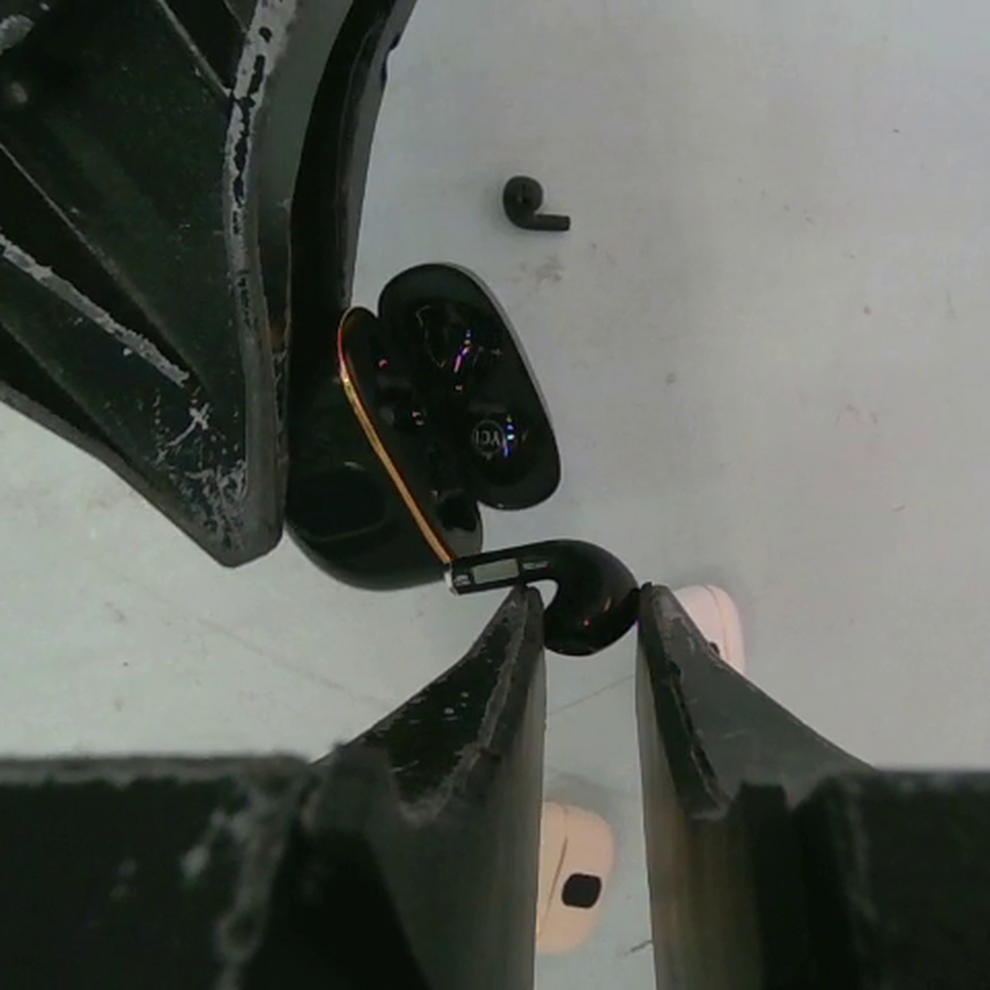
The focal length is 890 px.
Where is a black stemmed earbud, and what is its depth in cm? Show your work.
Location: (522, 194)
Edge pixels: (507, 182), (551, 232)
Apparent span = √((551 - 507)² + (232 - 182)²) = 67 px
Actual span ≈ 2.5 cm
Depth = focal length · actual span / apparent span = 890 · 2.5 / 67 = 33.2 cm
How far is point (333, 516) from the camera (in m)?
0.154
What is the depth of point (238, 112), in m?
0.099
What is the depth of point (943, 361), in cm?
48.8
